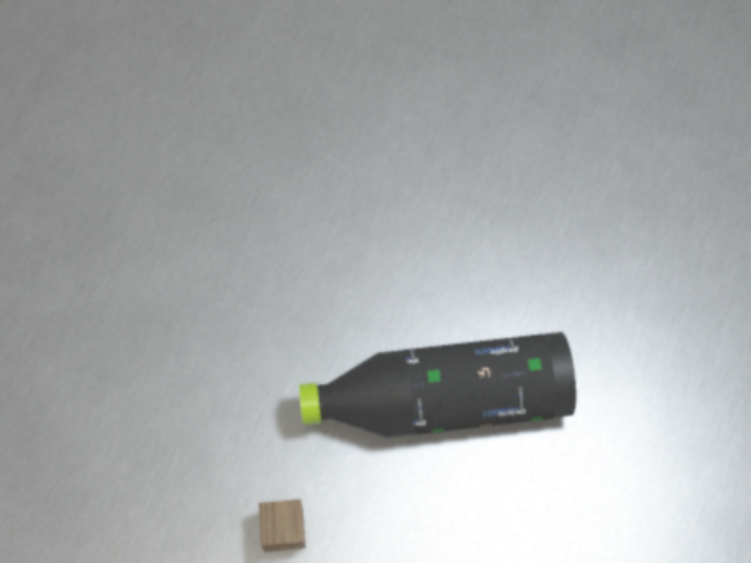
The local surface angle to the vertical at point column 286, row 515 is 90 degrees.
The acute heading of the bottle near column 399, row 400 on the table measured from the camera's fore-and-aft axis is 82 degrees.
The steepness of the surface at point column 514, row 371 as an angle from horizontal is 5 degrees.
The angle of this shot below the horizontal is 68 degrees.
